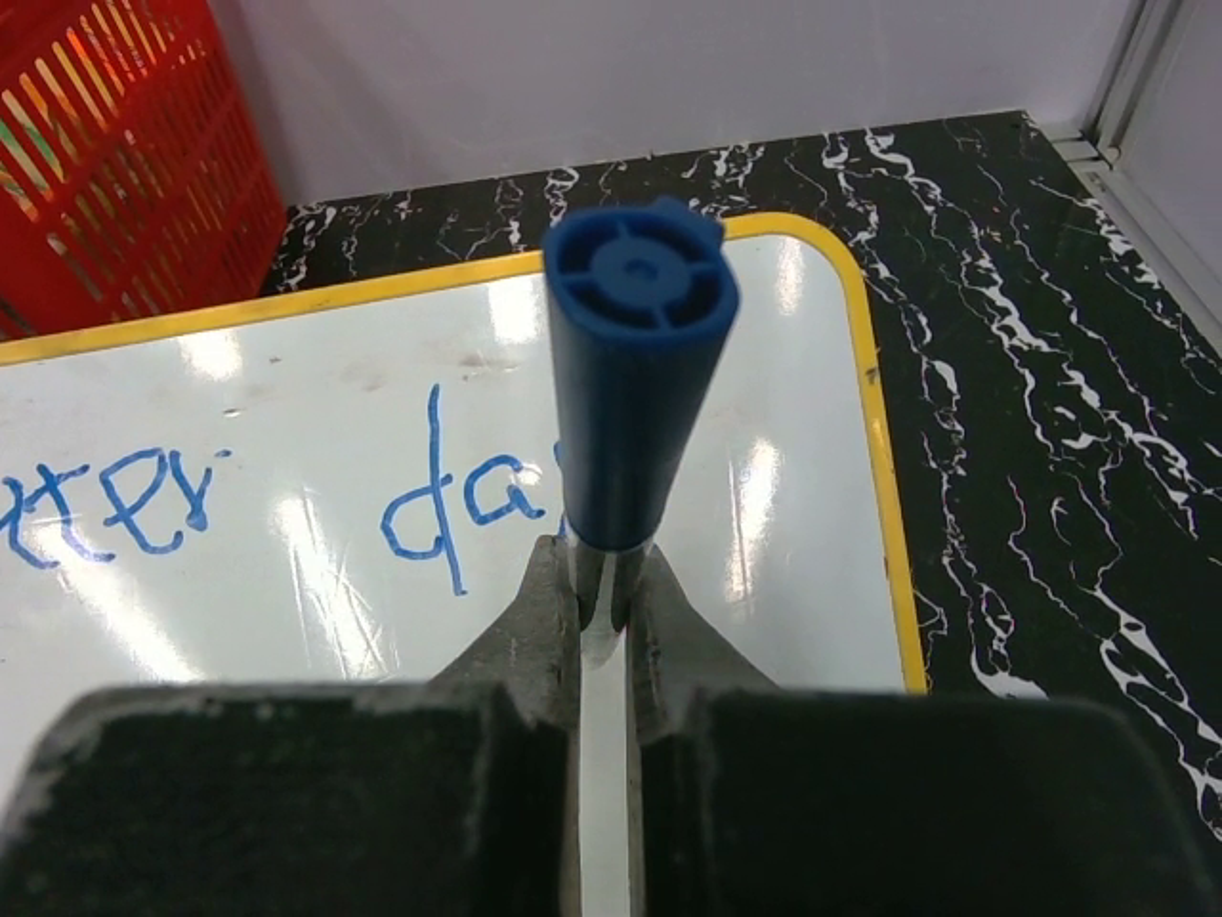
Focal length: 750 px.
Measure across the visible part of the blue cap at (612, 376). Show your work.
Actual span ≈ 1.3 cm
Opposite edges: (555, 381), (715, 368)
Span in pixels = √((715 - 555)² + (381 - 368)²) = 161 px
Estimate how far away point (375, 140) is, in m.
0.593
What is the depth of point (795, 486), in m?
0.210
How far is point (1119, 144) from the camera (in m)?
0.587
